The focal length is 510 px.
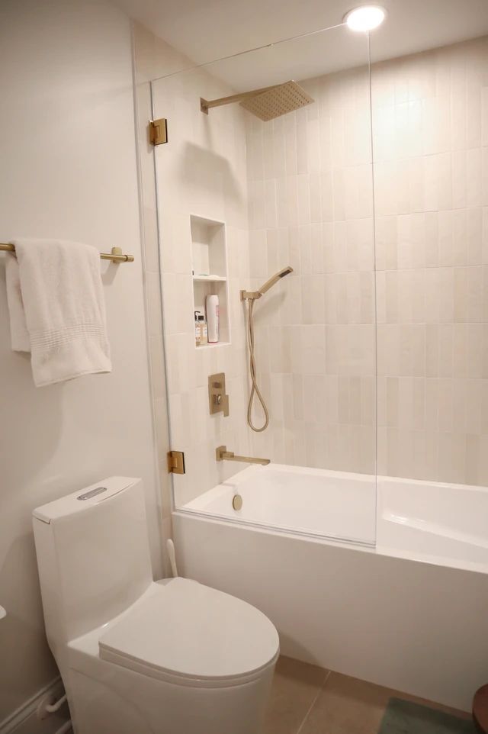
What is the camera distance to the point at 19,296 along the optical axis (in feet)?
4.93

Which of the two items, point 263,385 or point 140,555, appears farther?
point 263,385

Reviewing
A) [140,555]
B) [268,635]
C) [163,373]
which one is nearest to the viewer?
[268,635]

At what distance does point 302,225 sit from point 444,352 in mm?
974

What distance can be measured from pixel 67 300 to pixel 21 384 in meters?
0.30

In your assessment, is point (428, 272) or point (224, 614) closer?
point (224, 614)

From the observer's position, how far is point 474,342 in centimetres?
244

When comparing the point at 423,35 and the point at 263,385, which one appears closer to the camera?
the point at 423,35

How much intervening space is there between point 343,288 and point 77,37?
1580 mm

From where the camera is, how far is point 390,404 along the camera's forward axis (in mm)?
2637

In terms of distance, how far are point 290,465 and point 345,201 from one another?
1.42 metres

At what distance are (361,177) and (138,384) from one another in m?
1.51

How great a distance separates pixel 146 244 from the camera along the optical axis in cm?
213

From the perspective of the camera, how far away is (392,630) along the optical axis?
6.17 ft

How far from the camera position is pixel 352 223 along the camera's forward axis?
2588mm

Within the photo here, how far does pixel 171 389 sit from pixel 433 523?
1.43 metres

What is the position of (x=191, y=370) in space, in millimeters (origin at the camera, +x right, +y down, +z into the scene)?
(-248, 16, 2387)

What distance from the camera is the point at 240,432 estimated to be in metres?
2.71

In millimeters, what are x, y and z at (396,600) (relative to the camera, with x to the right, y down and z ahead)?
(555, 851, 1859)

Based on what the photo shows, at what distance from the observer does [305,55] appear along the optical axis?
227 cm

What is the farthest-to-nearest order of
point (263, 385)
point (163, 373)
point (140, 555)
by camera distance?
1. point (263, 385)
2. point (163, 373)
3. point (140, 555)

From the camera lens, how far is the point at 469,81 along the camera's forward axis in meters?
2.34

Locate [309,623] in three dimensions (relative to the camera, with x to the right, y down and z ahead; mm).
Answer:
(264, 1028, 2041)
